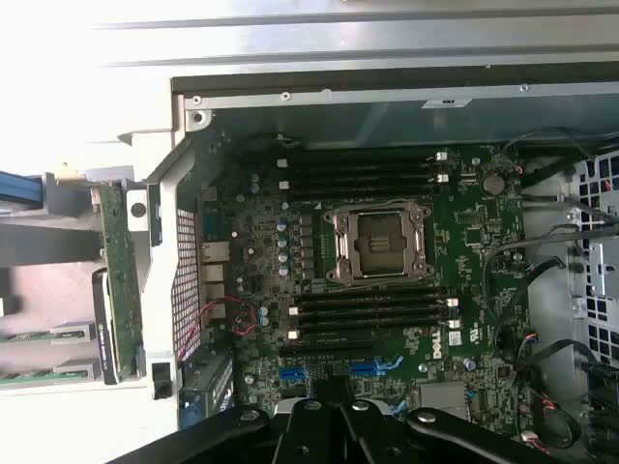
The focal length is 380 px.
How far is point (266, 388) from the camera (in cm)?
35.8
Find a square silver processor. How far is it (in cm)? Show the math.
Location: (379, 237)
Edge pixels: (336, 246), (423, 240)
Size in pixels = sqrt((423 - 336)^2 + (246 - 240)^2) = 87 px
Real size: about 8.3 cm
Depth = focal length * real size / size in pixels = 380 * 8.3 / 87 = 36.3 cm
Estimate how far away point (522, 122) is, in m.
0.305
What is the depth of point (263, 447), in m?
0.097
